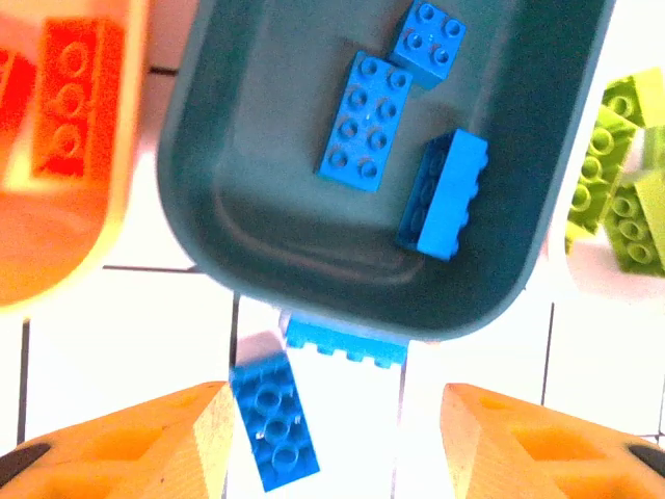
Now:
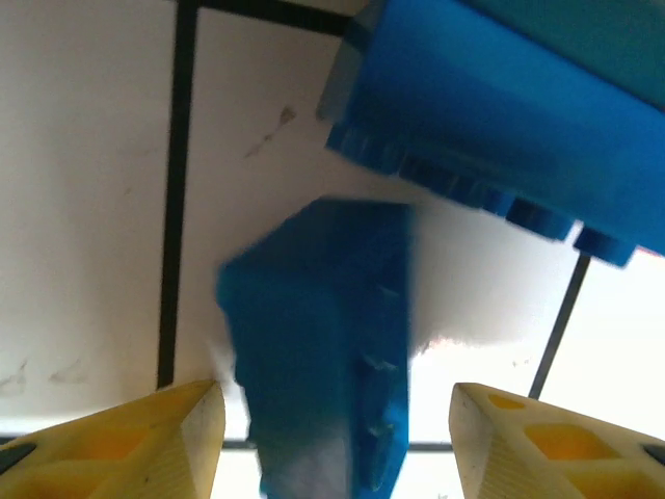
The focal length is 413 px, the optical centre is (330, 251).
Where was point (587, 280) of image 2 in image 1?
[408, 358]
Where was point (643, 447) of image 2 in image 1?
on the gripper
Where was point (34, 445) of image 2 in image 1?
on the gripper
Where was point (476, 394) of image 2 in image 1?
on the gripper
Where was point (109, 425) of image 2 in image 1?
on the gripper
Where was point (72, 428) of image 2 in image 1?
on the gripper
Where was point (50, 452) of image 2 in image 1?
on the gripper
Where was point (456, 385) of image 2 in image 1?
on the gripper
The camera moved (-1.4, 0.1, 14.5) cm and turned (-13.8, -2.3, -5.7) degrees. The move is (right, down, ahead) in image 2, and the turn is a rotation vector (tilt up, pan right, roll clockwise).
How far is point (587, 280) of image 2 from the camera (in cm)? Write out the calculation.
Same point in image 1: (408, 358)
Lens distortion: small
With the camera's turn undone = (408, 358) rotated by (13.8, 2.3, 5.7) degrees = (416, 265)
Shift in x = 416 - 587 = -171 px
Pixels from centre = 416 - 330 = 86 px
Depth = (focal length * move right - pixels from centre * move ahead) / shift = (413 * (-1.4) - 86 * 14.5) / (-171) = (-578.2 - 1247) / (-171) = -1825.2 / (-171) = 10.7 cm
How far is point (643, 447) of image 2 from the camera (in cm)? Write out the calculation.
Same point in image 1: it moves with the camera, so can't triangulate
Depth ≈ 6.3 cm
